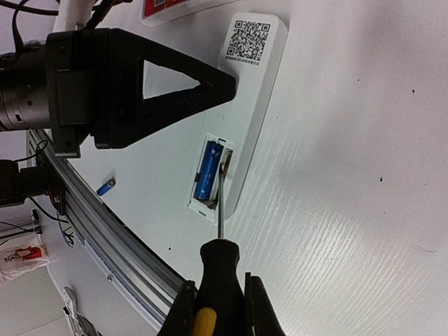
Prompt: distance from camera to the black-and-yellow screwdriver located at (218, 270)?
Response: approx. 89 mm

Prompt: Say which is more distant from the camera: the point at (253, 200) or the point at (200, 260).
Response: the point at (200, 260)

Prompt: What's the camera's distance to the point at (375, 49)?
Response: approx. 110 mm

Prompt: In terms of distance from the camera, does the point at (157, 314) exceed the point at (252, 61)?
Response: yes

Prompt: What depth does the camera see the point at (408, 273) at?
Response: approx. 112 mm

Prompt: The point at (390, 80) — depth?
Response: approx. 109 mm

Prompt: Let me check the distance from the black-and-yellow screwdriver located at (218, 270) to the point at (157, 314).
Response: approx. 236 mm

